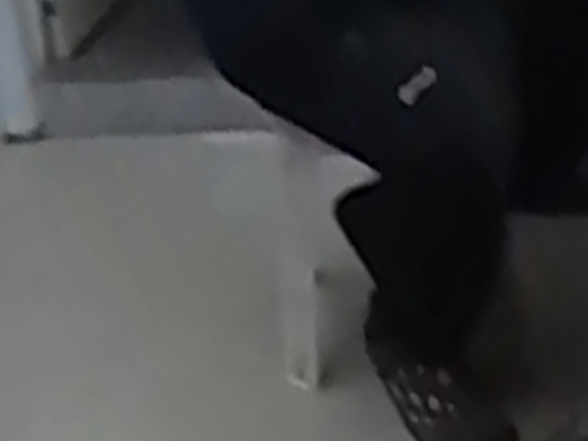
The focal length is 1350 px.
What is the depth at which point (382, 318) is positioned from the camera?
6.602ft

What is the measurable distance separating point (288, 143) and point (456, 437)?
49.8cm

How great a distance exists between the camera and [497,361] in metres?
1.931

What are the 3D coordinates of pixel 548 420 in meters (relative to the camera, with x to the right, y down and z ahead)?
(0.349, 0.275, 1.860)

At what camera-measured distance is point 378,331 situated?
2.005 m

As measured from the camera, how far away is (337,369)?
221.0 centimetres

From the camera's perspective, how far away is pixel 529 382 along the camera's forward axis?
190.2 centimetres

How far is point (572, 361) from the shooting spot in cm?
190.3

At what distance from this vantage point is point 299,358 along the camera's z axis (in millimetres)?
2153

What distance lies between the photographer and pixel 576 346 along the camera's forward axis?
1911 millimetres

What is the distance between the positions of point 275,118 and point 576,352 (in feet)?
1.804

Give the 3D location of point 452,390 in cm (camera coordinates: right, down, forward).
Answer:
(22.4, 24.1, 191.4)

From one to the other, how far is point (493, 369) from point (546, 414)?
10.5 cm

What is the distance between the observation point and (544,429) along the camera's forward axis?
6.094 feet

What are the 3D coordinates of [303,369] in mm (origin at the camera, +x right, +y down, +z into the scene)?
(15, 236, 2132)
